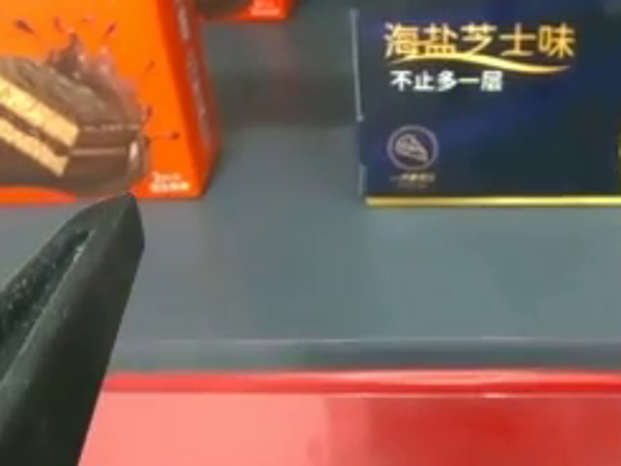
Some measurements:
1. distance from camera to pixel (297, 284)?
25.4 centimetres
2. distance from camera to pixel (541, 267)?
25.0 centimetres
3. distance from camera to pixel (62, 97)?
28.1 centimetres
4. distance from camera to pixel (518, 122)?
26.3 centimetres
